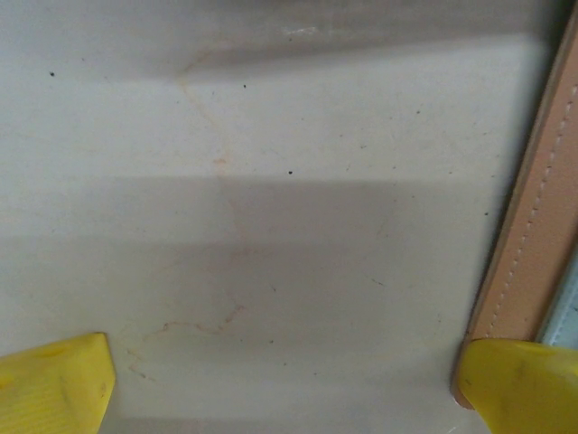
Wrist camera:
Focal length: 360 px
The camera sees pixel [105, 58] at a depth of 6.0 cm.
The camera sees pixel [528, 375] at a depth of 7.3 cm.
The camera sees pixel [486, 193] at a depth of 6.6 cm.
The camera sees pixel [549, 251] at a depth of 6.7 cm.
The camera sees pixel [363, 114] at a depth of 6.2 cm.
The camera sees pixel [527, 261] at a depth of 6.9 cm.
